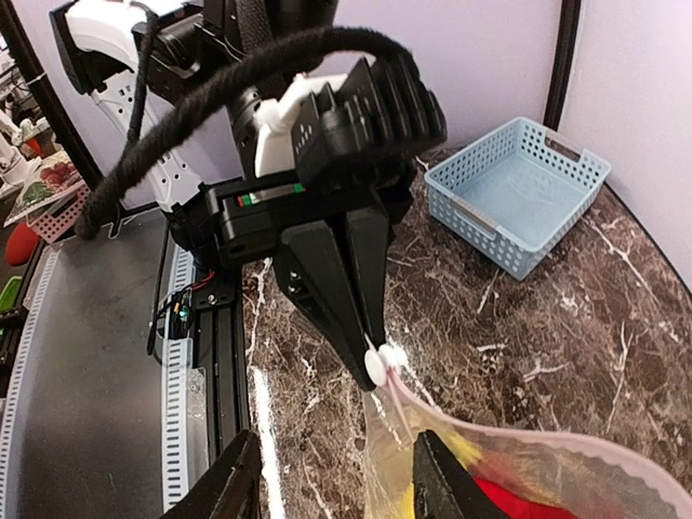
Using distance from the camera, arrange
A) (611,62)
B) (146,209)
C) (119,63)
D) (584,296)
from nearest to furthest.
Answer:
1. (119,63)
2. (584,296)
3. (611,62)
4. (146,209)

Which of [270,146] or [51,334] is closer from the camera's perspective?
[270,146]

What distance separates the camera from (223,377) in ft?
1.511

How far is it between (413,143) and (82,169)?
75.3cm

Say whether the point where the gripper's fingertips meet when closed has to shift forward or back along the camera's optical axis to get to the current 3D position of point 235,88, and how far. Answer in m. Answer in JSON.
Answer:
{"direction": "back", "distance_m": 0.024}

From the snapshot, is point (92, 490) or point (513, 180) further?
point (513, 180)

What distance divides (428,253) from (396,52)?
48.2cm

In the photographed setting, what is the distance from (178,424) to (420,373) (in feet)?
1.040

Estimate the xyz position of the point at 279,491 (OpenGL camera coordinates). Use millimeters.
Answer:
(-64, -261, -361)

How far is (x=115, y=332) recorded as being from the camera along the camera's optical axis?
0.529 metres

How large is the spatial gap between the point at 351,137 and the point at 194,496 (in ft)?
0.284

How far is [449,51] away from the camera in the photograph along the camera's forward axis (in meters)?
0.597

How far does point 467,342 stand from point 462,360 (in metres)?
0.027

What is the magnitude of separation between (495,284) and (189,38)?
474 mm

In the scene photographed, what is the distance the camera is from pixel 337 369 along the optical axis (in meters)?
0.451

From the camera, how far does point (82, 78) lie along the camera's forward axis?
319 mm

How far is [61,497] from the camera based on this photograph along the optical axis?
1.161ft

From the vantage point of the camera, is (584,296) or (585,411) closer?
(585,411)

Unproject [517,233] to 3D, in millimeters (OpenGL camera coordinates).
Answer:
(289, 44, -543)

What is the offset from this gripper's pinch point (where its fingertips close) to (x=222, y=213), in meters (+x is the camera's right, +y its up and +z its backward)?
(-0.048, 0.071, -0.055)

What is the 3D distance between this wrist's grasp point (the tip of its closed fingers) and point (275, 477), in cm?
34.8

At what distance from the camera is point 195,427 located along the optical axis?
0.417 metres

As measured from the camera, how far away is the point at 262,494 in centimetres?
36.0

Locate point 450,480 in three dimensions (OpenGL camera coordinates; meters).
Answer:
(0.024, -0.047, -0.067)

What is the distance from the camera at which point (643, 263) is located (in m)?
0.468

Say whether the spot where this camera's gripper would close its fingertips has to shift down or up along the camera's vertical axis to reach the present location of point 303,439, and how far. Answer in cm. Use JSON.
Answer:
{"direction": "down", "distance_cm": 15.8}

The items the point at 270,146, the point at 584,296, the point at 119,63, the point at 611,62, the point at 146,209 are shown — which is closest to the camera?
the point at 270,146
